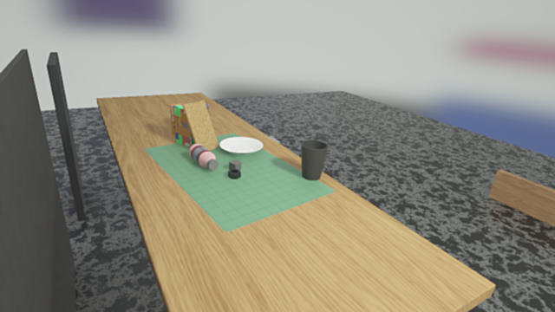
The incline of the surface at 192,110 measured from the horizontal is 66°.
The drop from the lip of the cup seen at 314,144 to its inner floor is 9.6cm.
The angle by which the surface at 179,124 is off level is 90°.
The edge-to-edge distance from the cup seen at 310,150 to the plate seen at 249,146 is 17.6cm.
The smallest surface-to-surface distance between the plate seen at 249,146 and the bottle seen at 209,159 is 6.1cm.
